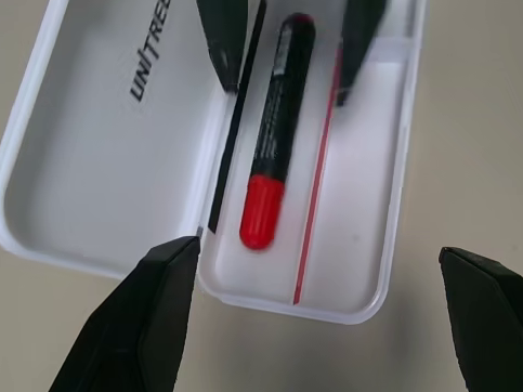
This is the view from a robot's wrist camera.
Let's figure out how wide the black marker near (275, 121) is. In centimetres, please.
1.7 cm
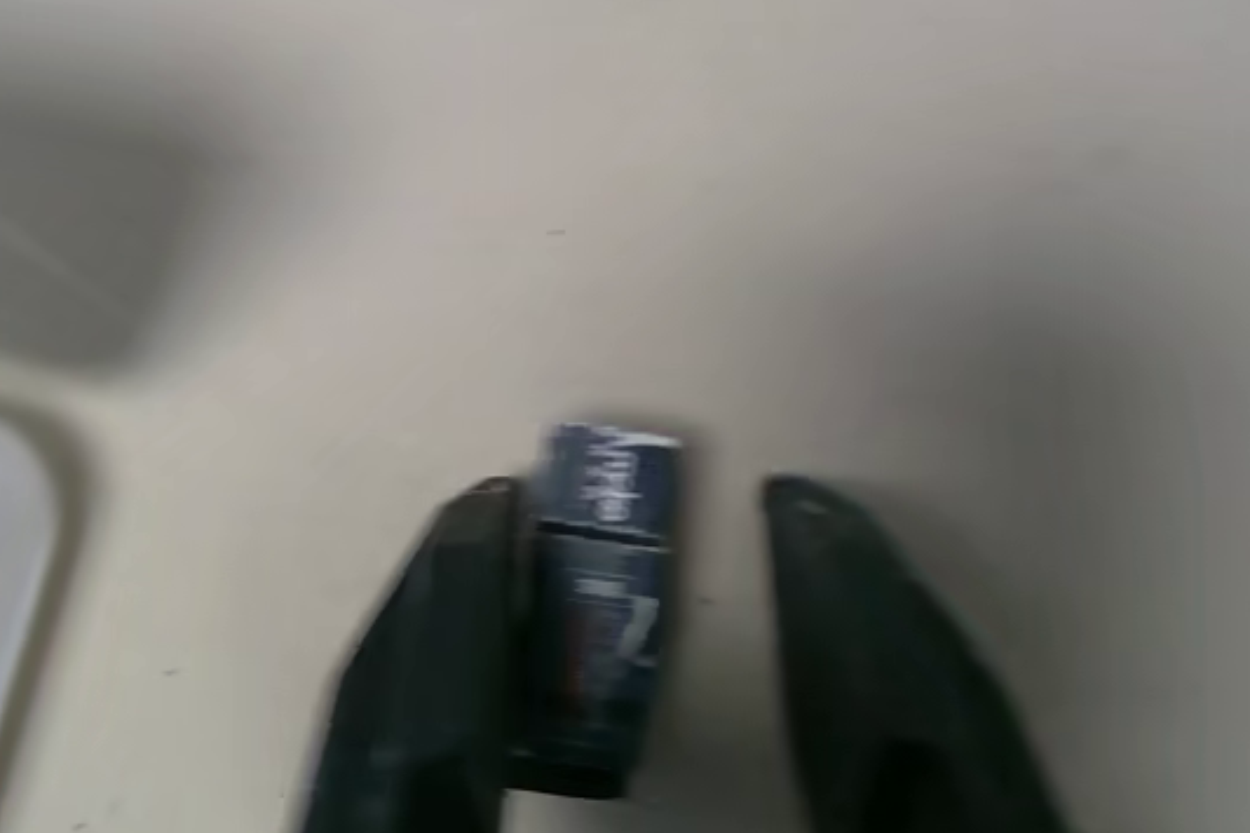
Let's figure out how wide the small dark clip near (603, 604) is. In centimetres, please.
1.7 cm
